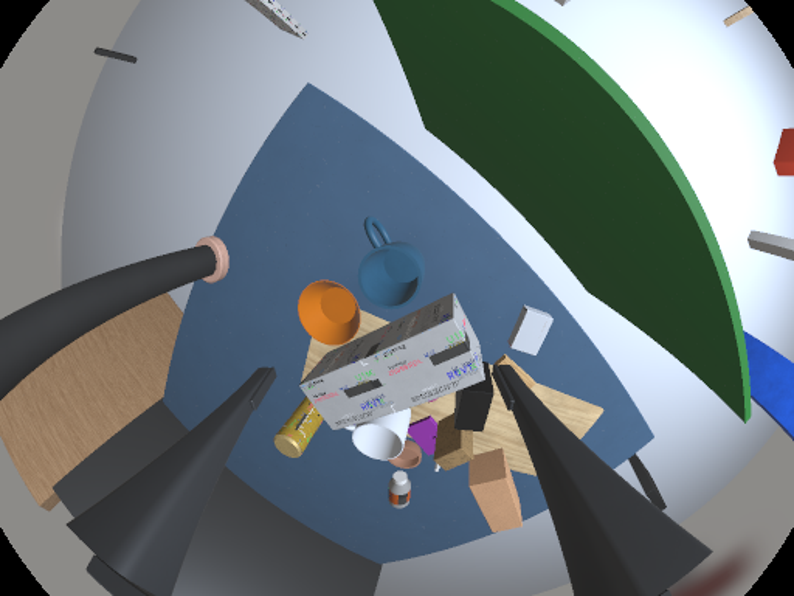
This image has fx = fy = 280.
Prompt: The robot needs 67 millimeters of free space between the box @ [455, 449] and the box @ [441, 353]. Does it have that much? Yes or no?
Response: yes

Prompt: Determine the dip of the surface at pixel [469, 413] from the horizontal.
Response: around 0 deg

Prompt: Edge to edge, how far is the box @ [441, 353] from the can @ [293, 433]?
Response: around 61 millimeters

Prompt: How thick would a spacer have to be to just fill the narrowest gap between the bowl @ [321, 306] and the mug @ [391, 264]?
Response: around 39 millimeters

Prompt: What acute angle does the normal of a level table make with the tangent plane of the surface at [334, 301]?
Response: around 90 deg

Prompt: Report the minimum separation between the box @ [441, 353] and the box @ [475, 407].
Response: around 15 millimeters

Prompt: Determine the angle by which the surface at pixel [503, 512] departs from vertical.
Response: around 90 deg

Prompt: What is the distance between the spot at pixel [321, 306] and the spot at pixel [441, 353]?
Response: around 220 millimeters

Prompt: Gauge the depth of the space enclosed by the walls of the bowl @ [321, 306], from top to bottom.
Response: around 38 millimeters

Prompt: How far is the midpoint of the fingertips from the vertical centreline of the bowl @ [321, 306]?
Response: around 168 millimeters

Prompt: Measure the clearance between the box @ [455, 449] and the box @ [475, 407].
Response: around 26 millimeters

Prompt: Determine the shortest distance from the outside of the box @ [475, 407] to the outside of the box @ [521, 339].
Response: around 46 millimeters

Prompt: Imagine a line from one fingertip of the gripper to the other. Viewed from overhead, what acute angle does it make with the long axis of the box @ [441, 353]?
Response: around 28 deg

